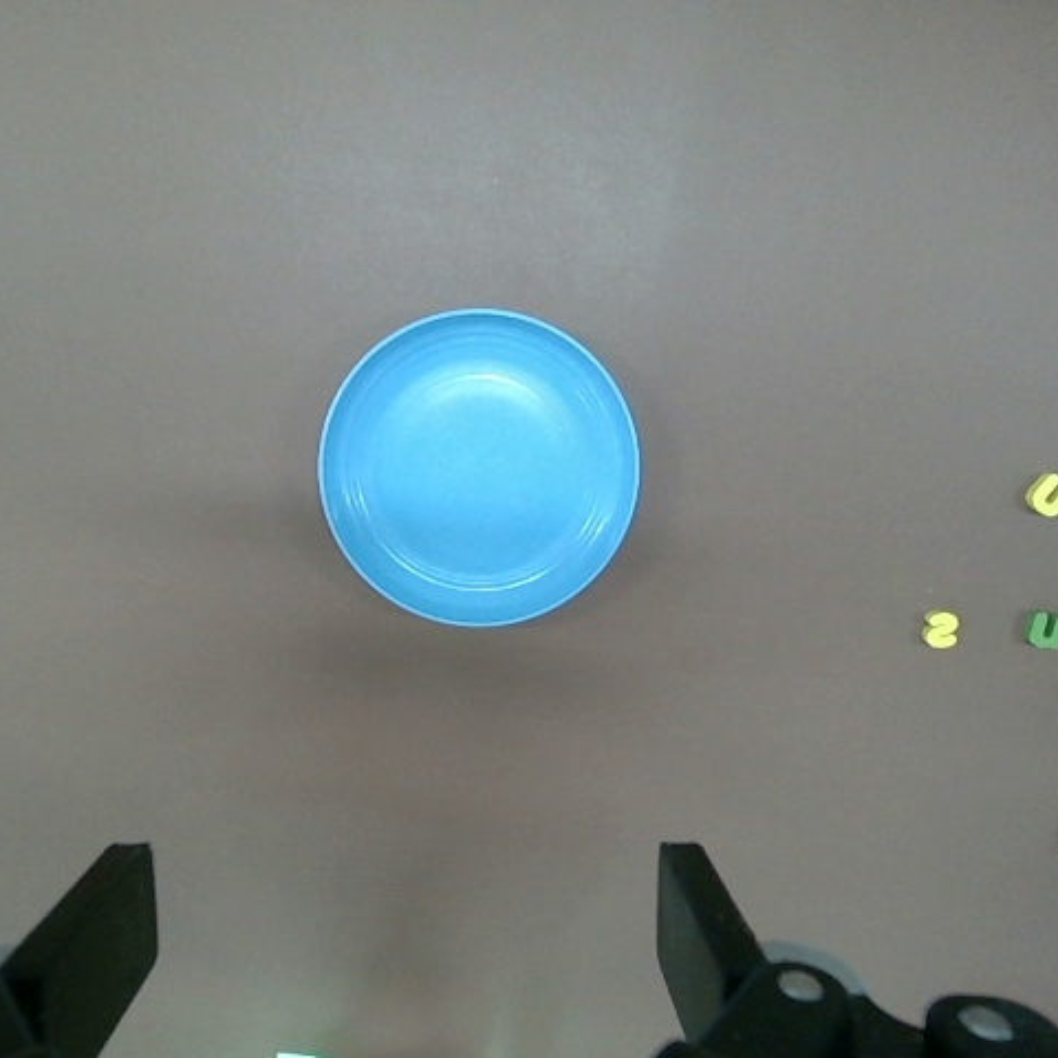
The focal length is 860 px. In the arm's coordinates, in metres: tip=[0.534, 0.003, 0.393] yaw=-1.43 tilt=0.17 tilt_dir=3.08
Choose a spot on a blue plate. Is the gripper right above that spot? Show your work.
Blue plate: pixel (479, 450)
Spot straight below the gripper: (466, 480)
Error right in the picture ≈ 0.009 m
Error up in the picture ≈ 0.019 m
Picture right, in the arm's axes = (cos(yaw), sin(yaw)) = (cos(-1.43), sin(-1.43)) = (0.140, -0.990)
Picture up, in the arm's axes = (-sin(yaw), cos(yaw)) = (0.990, 0.140)
Move = error right × picture right + error up × picture up = 0.009 × (0.140, -0.990) + 0.019 × (0.990, 0.140) = (0.020, -0.006) m
Goal = tip + move = (0.534, 0.003) + (0.020, -0.006) = (0.554, -0.003) m
Distance to move = √(0.020² + (-0.006)²) = 0.021 m
Lined up (within 0.02 m)? 0.021 ≥ 0.02, so no
